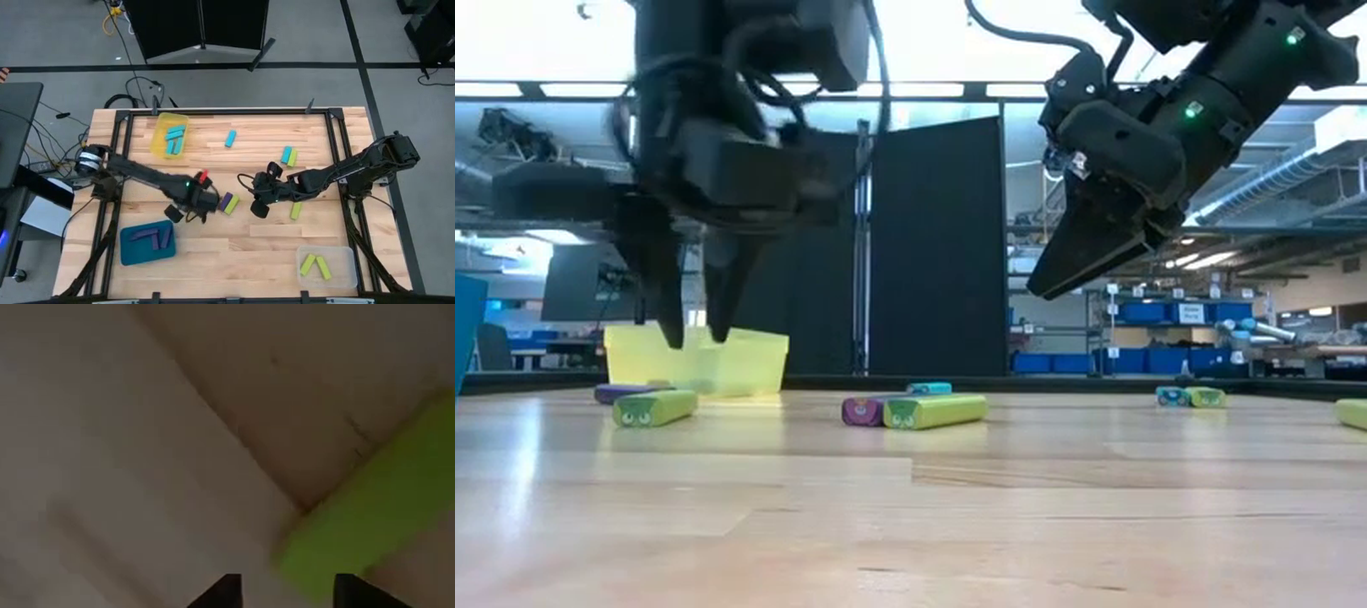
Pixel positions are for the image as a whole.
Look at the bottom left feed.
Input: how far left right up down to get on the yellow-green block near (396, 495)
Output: right: 3.1 centimeters, up: 2.1 centimeters
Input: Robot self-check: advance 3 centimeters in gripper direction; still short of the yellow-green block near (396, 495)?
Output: no
